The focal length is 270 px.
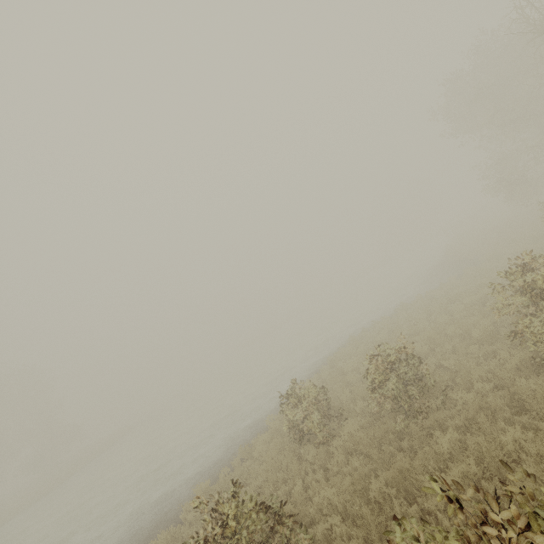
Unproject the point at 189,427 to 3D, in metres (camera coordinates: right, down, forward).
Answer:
(-7.00, 13.11, 22.98)

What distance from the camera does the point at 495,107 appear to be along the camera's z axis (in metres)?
21.2

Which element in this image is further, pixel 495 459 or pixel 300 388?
pixel 300 388

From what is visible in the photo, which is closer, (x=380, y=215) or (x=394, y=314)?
(x=394, y=314)

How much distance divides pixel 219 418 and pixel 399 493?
17.0m

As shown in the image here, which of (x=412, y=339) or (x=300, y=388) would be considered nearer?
(x=300, y=388)

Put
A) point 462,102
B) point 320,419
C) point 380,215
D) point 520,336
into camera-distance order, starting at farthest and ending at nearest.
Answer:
point 380,215, point 462,102, point 320,419, point 520,336

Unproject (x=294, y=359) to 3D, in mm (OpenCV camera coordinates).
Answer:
(2033, 7939, 24547)

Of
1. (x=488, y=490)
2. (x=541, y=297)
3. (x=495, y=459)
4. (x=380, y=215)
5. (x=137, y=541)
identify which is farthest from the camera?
(x=380, y=215)

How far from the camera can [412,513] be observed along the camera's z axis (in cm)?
491

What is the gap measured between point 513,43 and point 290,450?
30696 mm

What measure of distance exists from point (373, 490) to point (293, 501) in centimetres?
286

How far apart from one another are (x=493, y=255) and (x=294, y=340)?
24100mm

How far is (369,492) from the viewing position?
5496mm

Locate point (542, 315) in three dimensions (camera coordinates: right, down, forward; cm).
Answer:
(615, 99, 618)

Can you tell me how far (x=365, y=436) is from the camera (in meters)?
7.21

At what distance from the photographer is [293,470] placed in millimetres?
7797
